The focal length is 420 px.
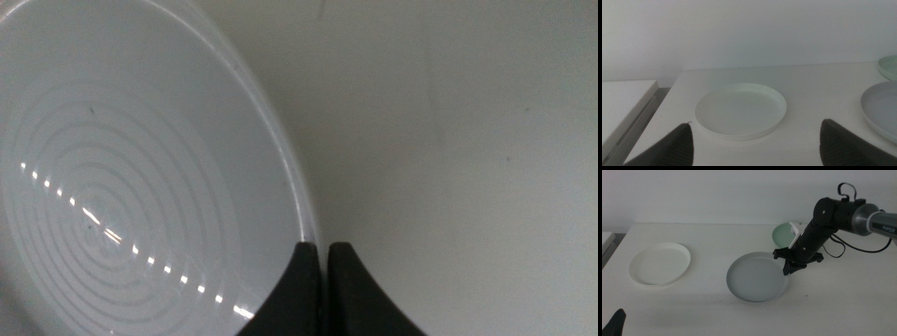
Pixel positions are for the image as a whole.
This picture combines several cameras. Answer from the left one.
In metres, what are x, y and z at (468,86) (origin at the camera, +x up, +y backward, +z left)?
(0.025, -0.127, -0.053)

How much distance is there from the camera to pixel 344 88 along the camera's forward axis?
0.137 m

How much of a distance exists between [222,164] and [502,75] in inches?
3.63

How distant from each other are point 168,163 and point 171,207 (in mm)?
17

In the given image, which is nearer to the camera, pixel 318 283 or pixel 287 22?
pixel 318 283

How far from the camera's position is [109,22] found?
150 mm

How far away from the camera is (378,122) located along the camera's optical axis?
0.136 meters

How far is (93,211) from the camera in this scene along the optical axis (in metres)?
0.170

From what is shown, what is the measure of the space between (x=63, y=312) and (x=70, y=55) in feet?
0.360

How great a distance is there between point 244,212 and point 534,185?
92 millimetres

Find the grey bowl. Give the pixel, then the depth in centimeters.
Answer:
(132, 177), 16.1 centimeters

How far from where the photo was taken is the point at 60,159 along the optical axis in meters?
0.170

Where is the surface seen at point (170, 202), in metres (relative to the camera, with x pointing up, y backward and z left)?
(-0.012, -0.157, 0.046)

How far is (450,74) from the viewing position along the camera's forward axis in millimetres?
128

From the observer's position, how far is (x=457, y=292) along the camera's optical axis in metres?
0.140

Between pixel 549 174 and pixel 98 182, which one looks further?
pixel 98 182

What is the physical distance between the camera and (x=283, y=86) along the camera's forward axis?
14.1cm

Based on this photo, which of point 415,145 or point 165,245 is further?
point 165,245
